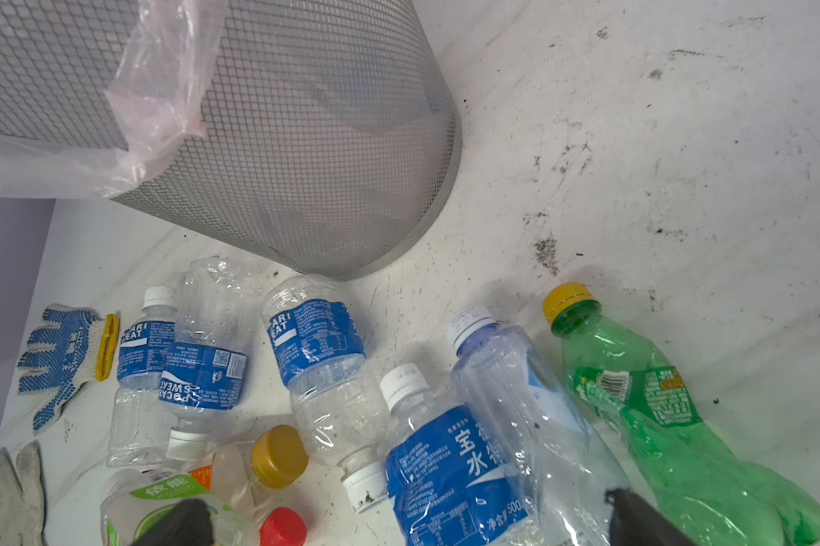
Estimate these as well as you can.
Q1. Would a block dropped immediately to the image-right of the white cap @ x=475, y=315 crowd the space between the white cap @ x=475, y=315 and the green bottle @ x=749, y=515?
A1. Yes.

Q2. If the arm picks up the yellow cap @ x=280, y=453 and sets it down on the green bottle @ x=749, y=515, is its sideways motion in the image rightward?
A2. Yes.

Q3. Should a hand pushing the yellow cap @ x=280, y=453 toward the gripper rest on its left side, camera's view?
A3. Yes.

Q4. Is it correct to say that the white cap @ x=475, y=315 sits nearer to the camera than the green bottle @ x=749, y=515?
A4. No.

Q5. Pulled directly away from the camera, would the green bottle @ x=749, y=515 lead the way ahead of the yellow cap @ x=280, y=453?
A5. No.

